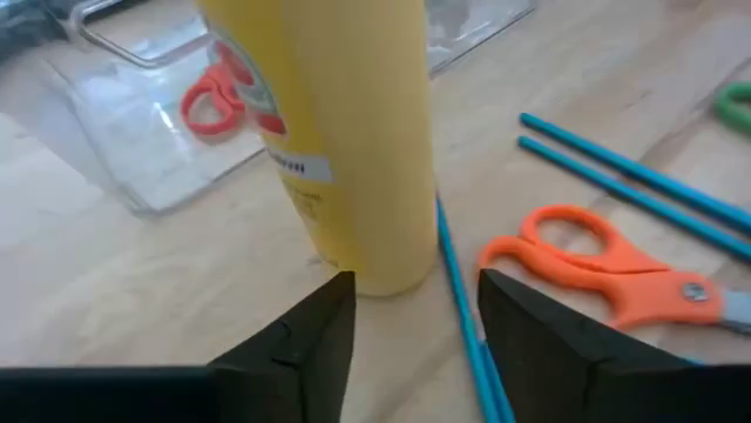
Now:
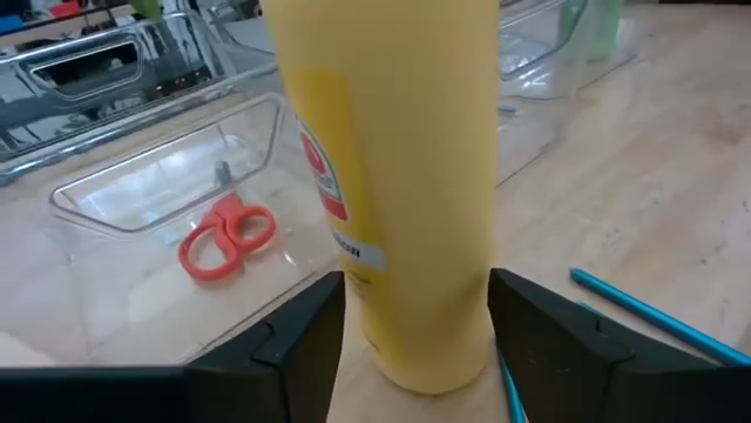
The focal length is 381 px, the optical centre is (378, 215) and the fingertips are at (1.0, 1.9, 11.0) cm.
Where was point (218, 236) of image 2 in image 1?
[215, 99]
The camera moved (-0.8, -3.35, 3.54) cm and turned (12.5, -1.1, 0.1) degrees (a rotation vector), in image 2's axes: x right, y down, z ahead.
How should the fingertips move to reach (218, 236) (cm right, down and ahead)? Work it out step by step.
Match in image 1: (215, 99)
Lens distortion: small
With the camera's turn undone = (215, 99) rotated by (-12.5, 1.1, -0.1) degrees = (230, 186)
Disparity in y = 186 - 236 = -50 px
Pixels from centre = 186 - 215 = -29 px
Depth = (focal length * move down - pixels from centre * move ahead) / disparity = (381 * (-3.35) - (-29) * 3.54) / (-50) = (-1276.35 - (-102.66)) / (-50) = -1173.69 / (-50) = 23.5 cm
Right of the camera = (x - centre x) * depth / focal length = (218 - 378) * 23.5 / 381 = -9.9 cm
Down from the camera = (y - centre y) * depth / focal length = (236 - 215) * 23.5 / 381 = 1.3 cm
From the fingertips = (right, down, depth) - fingertips = (-9.9, 1.3, 23.5) - (1.0, 1.9, 11.0) = (-10.9, -0.6, 12.5) cm
Between the fingers? no
